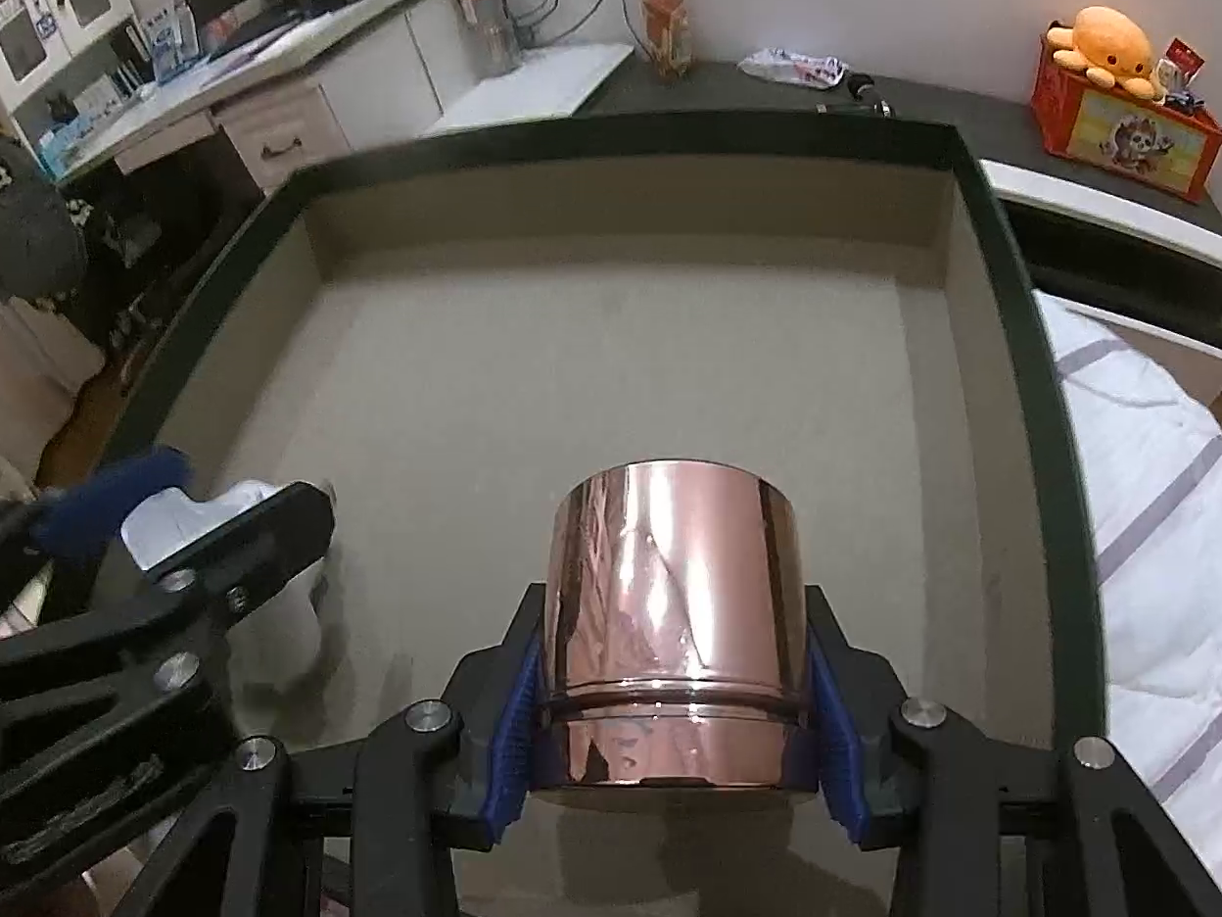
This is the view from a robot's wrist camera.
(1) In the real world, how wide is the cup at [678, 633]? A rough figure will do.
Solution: Approx. 4 centimeters.
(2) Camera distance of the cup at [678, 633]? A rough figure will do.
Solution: Approx. 9 centimeters.
